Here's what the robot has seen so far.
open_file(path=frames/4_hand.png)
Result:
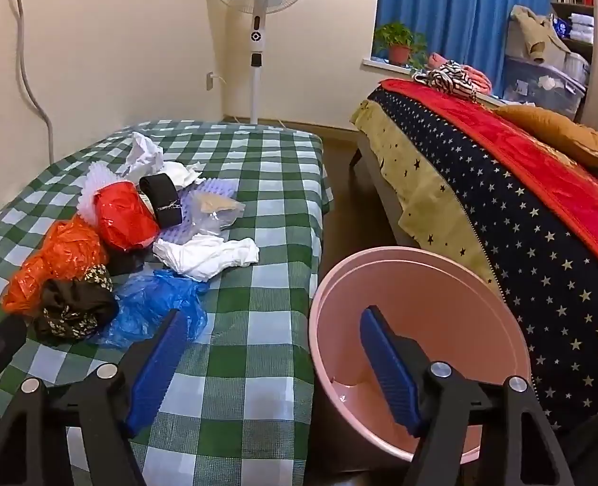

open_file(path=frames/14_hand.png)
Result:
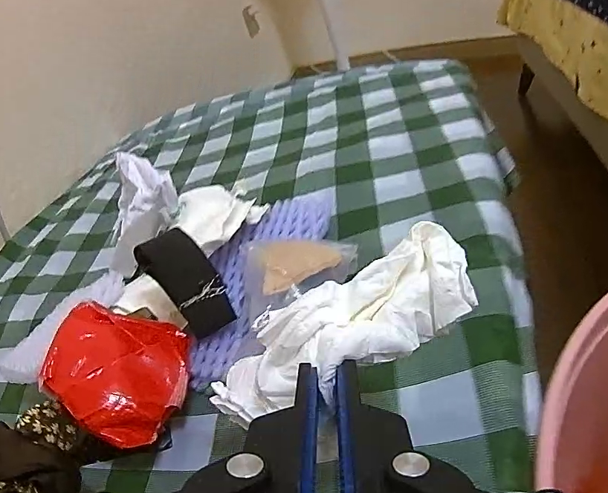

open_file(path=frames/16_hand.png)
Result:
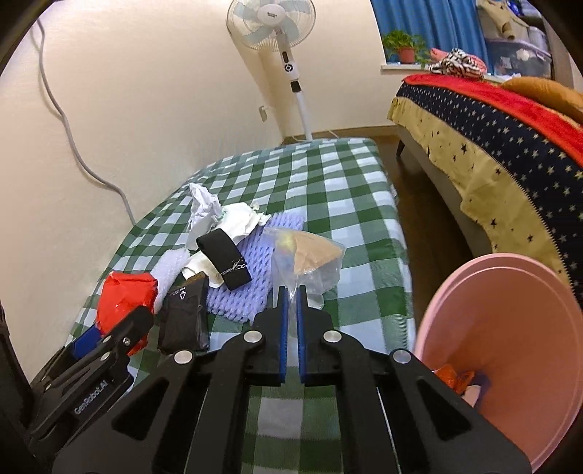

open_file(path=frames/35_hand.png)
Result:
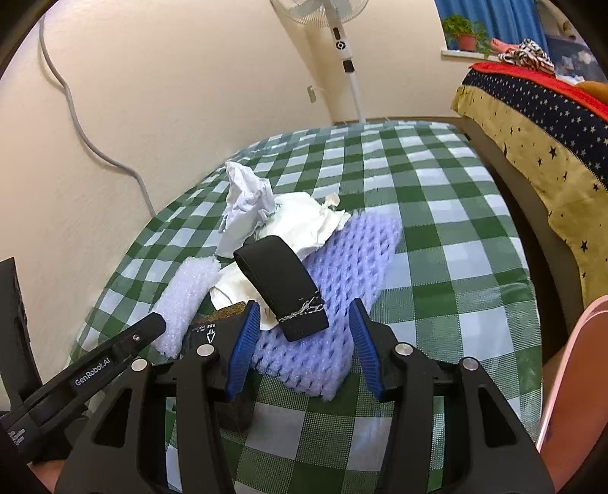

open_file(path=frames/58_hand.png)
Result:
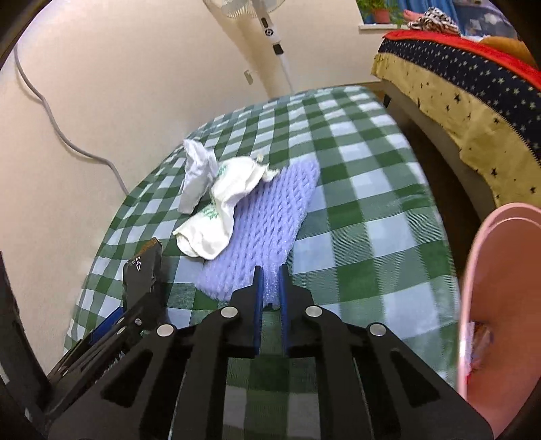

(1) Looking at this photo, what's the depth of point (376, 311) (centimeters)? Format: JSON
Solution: {"result_cm": 10.4}
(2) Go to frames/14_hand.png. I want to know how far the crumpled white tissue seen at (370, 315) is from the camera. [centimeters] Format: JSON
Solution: {"result_cm": 12.7}
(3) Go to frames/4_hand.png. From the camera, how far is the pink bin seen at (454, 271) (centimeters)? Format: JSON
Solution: {"result_cm": 32.7}
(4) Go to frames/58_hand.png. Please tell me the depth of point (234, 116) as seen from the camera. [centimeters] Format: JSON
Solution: {"result_cm": 42.9}
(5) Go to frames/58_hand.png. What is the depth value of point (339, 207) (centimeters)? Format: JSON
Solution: {"result_cm": 16.6}
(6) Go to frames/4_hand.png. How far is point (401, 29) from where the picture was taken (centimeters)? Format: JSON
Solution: {"result_cm": 134.2}
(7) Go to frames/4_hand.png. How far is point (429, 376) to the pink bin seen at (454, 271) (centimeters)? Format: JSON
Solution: {"result_cm": 30.0}
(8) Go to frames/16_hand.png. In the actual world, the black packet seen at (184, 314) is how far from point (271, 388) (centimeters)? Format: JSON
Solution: {"result_cm": 11.5}
